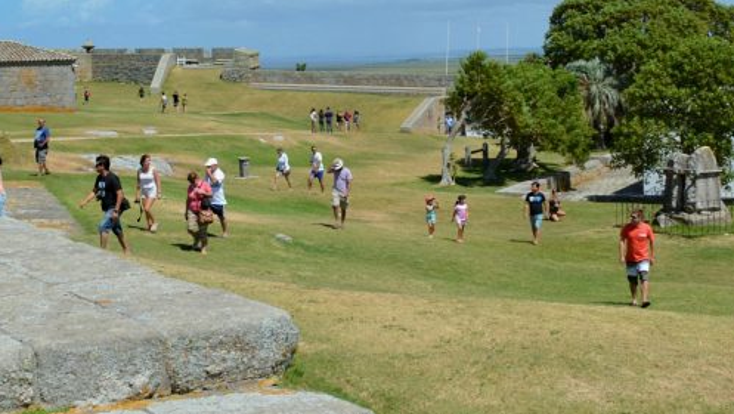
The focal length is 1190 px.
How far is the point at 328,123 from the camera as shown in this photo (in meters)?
61.6

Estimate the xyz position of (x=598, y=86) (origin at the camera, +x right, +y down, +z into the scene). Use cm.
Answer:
(1015, -530, 5244)

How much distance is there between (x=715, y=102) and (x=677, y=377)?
2521cm

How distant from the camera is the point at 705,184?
103 feet

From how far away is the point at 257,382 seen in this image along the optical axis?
27.7 feet

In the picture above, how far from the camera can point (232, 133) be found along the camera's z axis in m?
46.4

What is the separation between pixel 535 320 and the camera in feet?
35.5

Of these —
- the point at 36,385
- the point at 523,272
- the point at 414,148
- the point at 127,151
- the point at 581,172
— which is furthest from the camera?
the point at 414,148

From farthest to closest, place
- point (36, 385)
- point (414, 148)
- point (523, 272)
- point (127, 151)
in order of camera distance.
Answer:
point (414, 148), point (127, 151), point (523, 272), point (36, 385)

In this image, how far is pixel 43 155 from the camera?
28.2m

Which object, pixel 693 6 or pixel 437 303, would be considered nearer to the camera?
pixel 437 303

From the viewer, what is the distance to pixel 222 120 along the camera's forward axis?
54465mm

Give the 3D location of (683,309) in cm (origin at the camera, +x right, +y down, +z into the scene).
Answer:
(452, 146, 1740)

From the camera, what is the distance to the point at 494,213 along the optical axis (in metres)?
35.5

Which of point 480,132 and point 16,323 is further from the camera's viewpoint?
point 480,132

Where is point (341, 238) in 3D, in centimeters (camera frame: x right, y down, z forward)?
(-53, 66, 2486)

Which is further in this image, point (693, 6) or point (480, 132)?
point (693, 6)

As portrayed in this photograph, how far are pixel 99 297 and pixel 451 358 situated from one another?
108 inches

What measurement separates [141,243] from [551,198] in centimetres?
1762

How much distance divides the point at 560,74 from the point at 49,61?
22407mm

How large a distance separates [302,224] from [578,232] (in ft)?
26.2

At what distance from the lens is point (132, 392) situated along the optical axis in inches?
311

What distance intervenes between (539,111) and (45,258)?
37.1 metres
